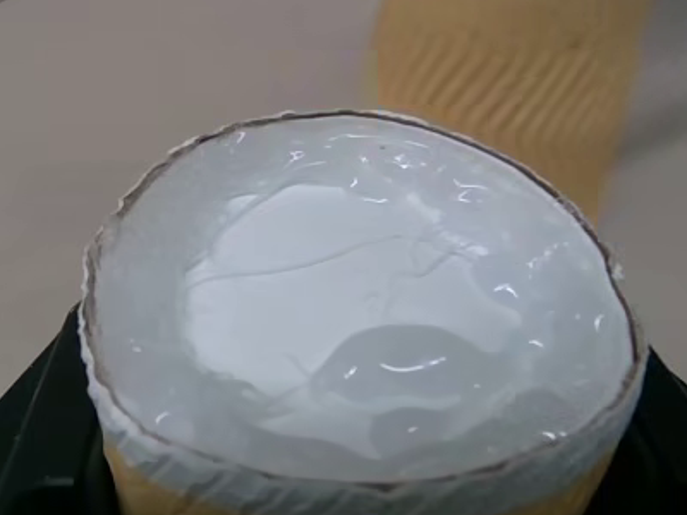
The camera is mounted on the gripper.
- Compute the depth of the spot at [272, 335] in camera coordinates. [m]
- 0.063 meters
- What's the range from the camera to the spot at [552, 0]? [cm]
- 14.4 centimeters
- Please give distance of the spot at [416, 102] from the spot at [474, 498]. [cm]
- 12.5 centimeters
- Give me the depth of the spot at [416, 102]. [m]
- 0.167 meters
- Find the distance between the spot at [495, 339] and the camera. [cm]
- 6.6 centimeters
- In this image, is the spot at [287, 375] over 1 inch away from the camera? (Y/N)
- Y
